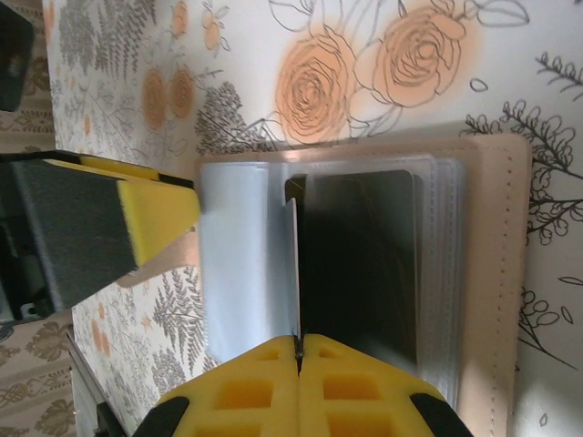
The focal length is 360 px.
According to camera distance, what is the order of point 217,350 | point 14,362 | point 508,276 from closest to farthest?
point 508,276
point 217,350
point 14,362

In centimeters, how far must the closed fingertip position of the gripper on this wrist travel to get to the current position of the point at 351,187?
5.0

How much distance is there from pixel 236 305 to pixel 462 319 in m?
0.101

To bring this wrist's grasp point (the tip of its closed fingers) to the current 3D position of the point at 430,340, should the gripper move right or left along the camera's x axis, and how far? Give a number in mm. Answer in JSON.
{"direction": "right", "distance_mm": 35}

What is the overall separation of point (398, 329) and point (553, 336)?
36mm

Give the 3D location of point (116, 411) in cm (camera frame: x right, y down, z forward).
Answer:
(-20.2, 22.0, 40.0)

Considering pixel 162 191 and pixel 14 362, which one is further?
pixel 14 362

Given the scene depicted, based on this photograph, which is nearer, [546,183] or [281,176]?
[546,183]

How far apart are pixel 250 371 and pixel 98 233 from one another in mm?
96

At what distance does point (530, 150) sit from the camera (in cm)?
8.1

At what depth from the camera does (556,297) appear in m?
0.081

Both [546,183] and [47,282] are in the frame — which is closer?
[546,183]

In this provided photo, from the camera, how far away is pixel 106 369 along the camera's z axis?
0.412m

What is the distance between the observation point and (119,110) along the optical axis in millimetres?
285

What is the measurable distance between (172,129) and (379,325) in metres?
0.173

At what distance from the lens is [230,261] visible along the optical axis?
0.162m

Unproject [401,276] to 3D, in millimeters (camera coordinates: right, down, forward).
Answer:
(29, 16, 98)

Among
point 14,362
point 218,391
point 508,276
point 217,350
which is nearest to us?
point 218,391

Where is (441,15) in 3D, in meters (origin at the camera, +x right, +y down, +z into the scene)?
(0.039, -0.053, 0.093)

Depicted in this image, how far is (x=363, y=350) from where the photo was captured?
108mm

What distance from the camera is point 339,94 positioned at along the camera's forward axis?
121mm

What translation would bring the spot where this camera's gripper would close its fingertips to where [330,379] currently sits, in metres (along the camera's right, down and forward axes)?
(0.006, -0.004, -0.024)

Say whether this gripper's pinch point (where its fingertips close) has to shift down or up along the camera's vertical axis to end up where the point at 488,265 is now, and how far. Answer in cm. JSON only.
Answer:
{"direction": "up", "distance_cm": 2.4}

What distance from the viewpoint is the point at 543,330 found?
0.273 ft

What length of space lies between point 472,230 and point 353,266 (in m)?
0.035

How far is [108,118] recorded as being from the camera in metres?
0.307

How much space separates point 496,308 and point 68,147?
49.3 centimetres
